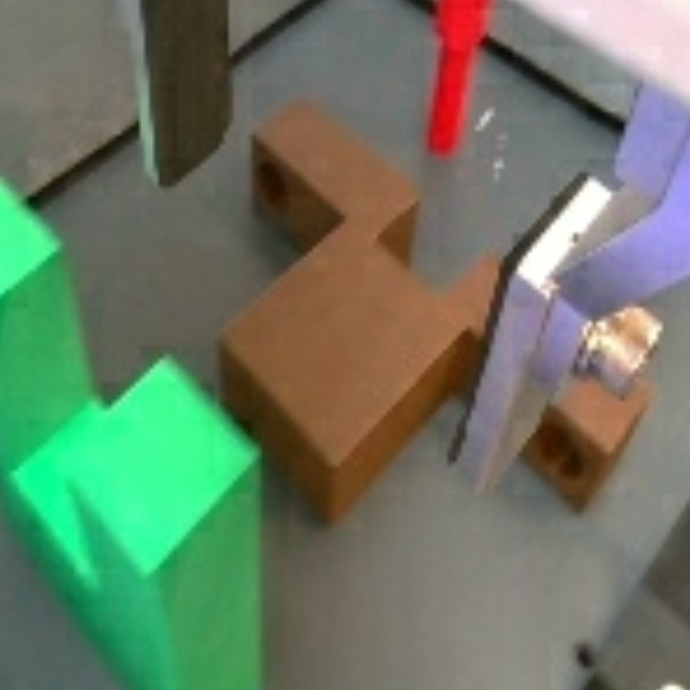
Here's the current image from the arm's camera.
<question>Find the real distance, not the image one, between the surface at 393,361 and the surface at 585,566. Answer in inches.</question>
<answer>3.4 inches</answer>
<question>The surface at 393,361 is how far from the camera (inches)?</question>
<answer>10.3 inches</answer>
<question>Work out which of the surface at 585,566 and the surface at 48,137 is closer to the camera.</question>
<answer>The surface at 585,566</answer>
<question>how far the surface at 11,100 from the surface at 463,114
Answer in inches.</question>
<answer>8.7 inches</answer>
